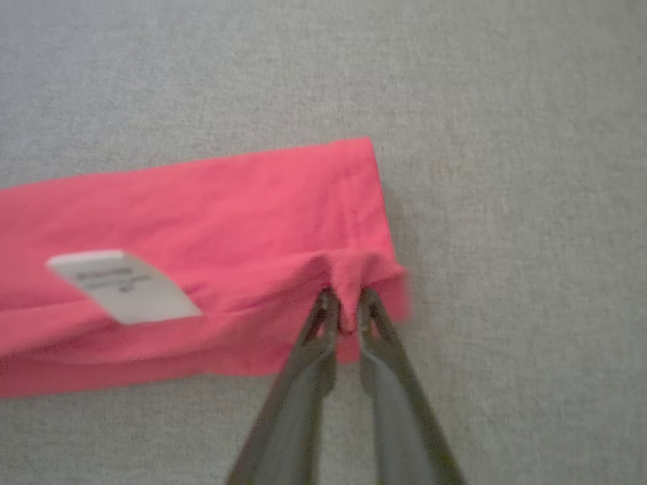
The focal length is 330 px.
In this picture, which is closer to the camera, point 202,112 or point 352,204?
point 352,204

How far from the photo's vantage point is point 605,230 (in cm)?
14.8

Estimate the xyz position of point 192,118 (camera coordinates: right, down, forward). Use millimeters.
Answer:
(-71, -67, 191)

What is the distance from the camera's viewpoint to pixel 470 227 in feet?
0.508

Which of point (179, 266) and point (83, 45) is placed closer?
point (179, 266)

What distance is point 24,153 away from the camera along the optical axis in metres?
0.195

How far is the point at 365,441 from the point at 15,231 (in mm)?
191

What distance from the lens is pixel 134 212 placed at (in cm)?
15.7

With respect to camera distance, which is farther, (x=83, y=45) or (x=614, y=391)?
(x=83, y=45)

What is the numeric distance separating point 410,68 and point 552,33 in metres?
0.092

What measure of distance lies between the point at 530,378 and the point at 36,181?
0.872 ft

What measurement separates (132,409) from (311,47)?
21.4 cm

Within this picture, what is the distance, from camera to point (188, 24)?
0.724 ft

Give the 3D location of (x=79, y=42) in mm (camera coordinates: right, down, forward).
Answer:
(-157, -128, 226)

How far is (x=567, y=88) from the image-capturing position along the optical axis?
17.8 cm

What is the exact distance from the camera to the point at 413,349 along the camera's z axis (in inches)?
5.59

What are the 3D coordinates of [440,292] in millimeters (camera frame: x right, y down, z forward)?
(53, 23, 147)

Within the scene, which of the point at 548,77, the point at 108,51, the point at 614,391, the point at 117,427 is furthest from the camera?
the point at 108,51

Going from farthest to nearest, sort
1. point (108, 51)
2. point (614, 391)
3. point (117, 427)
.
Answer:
point (108, 51) → point (117, 427) → point (614, 391)

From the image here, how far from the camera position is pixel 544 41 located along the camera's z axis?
19.3cm

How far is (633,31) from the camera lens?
0.193 m

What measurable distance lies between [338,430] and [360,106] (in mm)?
163

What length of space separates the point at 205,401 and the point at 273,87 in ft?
0.547
